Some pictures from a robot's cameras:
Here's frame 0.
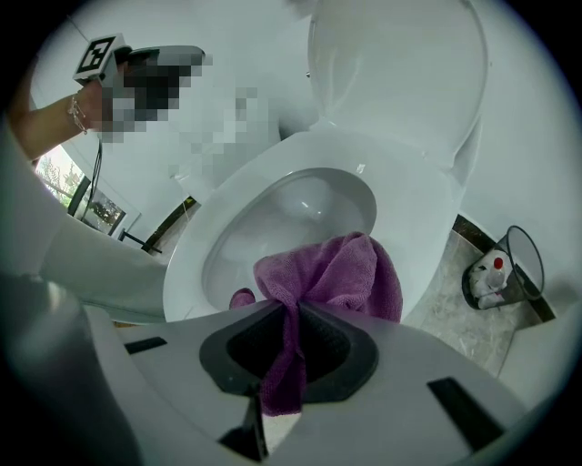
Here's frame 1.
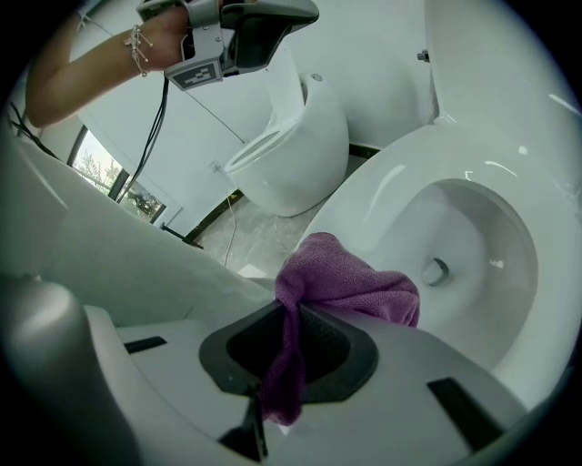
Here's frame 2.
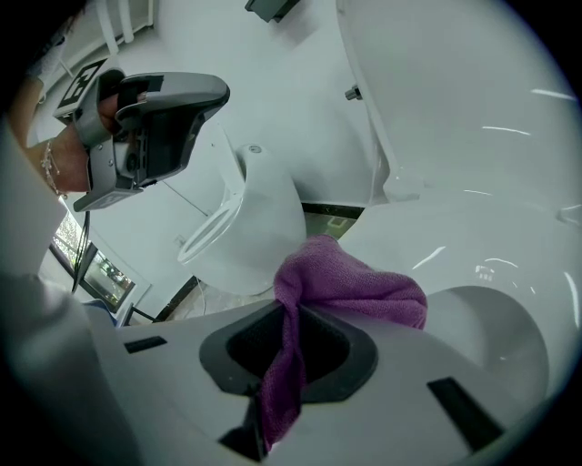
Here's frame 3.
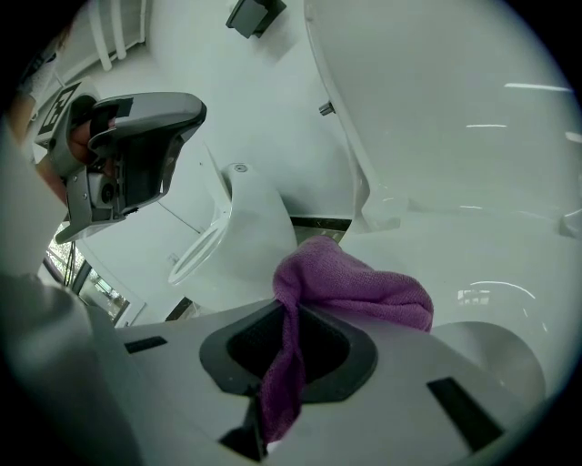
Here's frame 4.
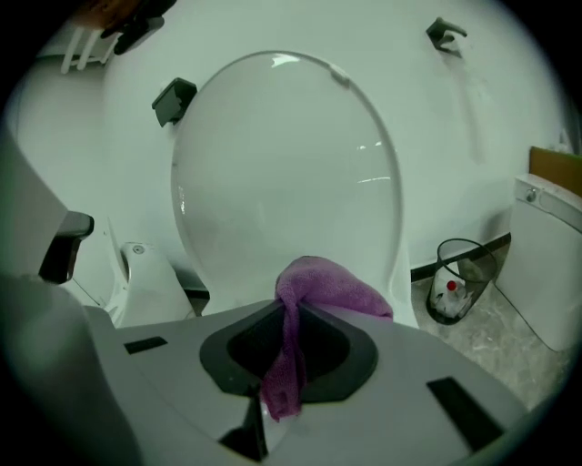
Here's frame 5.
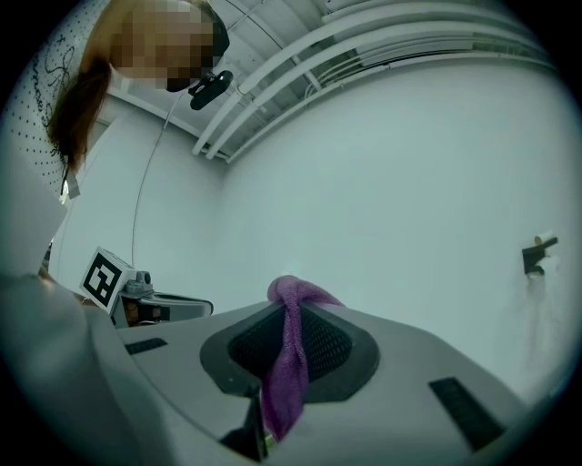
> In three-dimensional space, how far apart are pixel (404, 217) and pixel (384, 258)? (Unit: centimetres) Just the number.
18
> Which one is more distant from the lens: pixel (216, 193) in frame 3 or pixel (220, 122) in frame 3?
pixel (220, 122) in frame 3
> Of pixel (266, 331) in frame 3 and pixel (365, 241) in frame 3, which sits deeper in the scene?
pixel (365, 241) in frame 3
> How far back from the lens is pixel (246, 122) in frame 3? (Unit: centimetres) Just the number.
63
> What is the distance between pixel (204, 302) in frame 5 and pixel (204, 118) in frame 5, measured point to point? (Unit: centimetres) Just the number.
195
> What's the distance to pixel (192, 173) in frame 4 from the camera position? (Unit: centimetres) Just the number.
19
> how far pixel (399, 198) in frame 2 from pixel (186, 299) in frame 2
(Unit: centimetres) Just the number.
156
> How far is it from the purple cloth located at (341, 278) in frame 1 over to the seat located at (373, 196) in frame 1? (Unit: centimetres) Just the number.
11
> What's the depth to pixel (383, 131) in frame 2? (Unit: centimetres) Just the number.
15
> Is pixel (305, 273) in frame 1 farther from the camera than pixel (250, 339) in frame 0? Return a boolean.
true
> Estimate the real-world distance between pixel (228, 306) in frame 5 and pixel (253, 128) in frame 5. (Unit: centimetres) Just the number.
195
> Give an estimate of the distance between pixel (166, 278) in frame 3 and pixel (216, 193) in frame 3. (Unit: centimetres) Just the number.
100
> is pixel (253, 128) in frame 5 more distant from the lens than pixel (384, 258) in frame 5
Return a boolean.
true
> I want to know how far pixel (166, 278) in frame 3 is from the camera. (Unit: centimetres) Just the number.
94
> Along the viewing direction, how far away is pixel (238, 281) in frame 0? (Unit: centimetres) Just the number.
30
